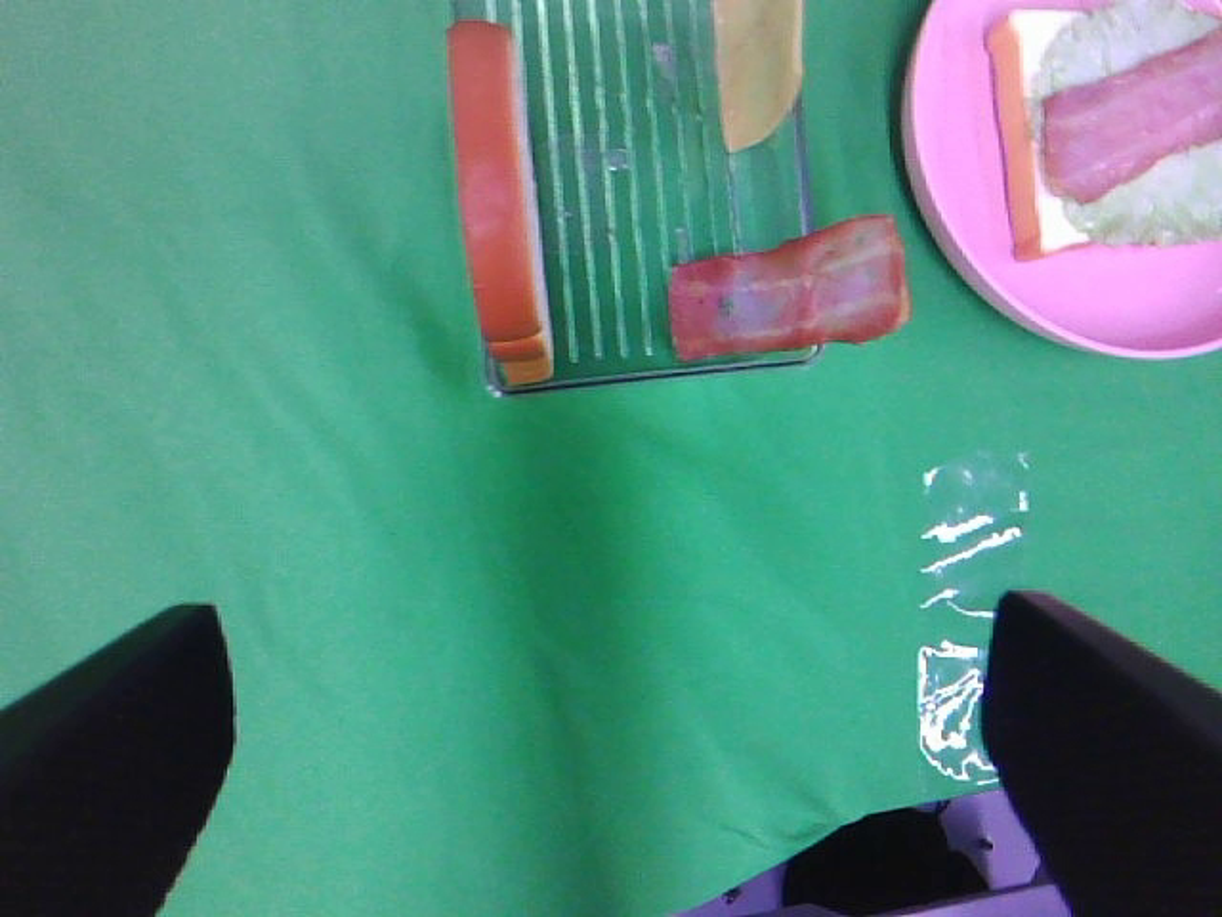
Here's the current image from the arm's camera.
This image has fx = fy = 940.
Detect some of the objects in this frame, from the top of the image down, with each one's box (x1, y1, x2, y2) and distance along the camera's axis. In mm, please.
pink plate: [903, 0, 1222, 359]; 429 mm
tan oval piece: [714, 0, 802, 153]; 374 mm
dark red meat slice: [1043, 29, 1222, 203]; 402 mm
dark red meat slice: [670, 216, 911, 361]; 344 mm
clear plastic wrapper: [916, 451, 1031, 787]; 421 mm

